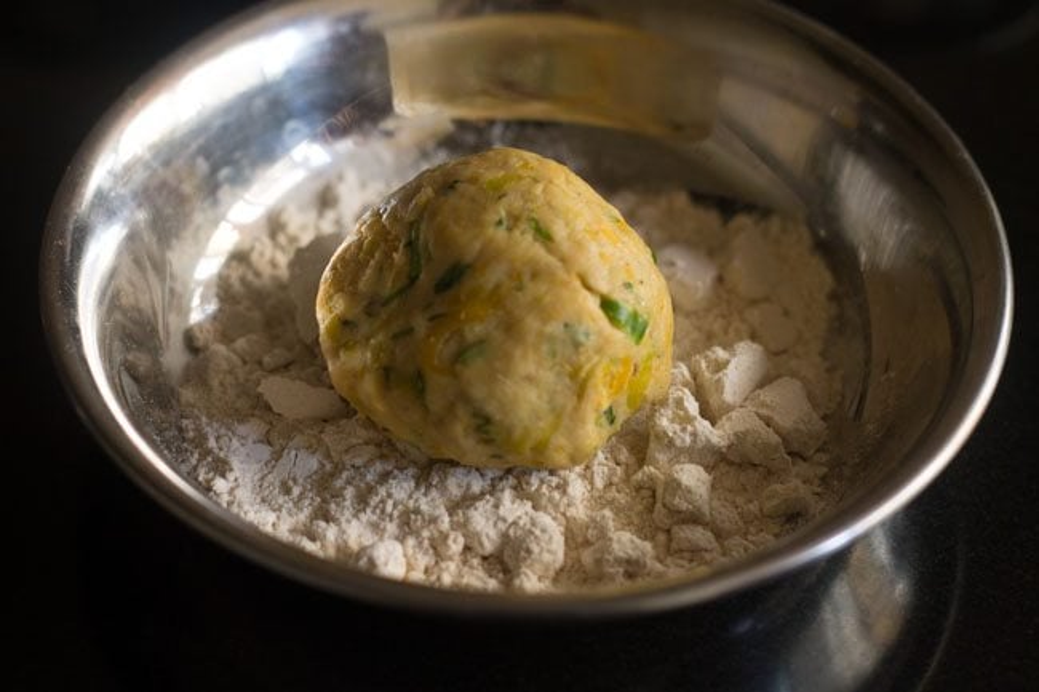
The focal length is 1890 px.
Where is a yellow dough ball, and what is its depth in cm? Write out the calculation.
Pixel: (496, 315)
Endpoints: (320, 286), (668, 341)
Apparent size = √((668 - 320)² + (341 - 286)²) = 352 px
True size ≈ 5.0 cm
Depth = focal length × true size / apparent size = 1890 × 5.0 / 352 = 26.8 cm
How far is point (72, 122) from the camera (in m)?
0.358
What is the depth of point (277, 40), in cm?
32.8
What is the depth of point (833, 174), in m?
0.320
